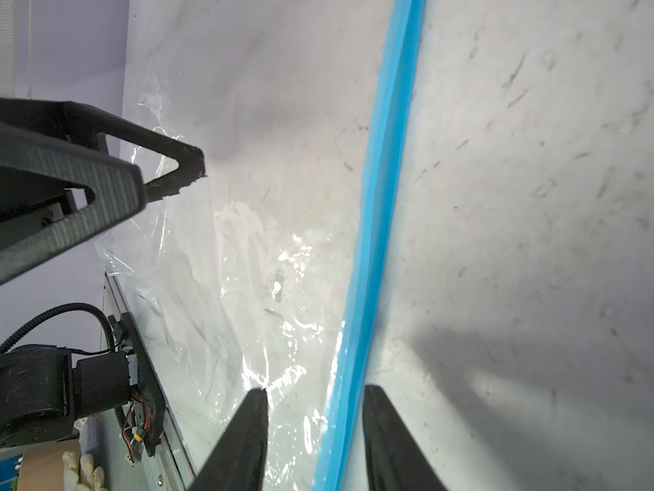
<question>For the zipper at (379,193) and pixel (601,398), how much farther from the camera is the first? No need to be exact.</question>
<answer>4 cm.</answer>
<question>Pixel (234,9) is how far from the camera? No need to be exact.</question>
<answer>20 cm.</answer>
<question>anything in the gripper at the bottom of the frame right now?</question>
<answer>It doesn't look like it's gripping anything; the fingers are open, with the blue strip showing between them.</answer>
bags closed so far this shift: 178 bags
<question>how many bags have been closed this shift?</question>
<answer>178 bags have been closed so far.</answer>
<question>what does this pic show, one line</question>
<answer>A wrist-camera view of a clear plastic bag with a blue zip strip on a scuffed white surface, with black robot grippers around it.</answer>
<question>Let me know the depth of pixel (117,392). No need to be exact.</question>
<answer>35 cm.</answer>
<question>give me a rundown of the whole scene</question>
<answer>A clear plastic bag with a bright blue zip strip lies on a scuffed white surface, with two dark gripper fingertips at the bottom edge of the view. Another black gripper reaches in from the left. Below it on the left there's black robot hardware with exposed wiring, and a brown box in the corner.</answer>
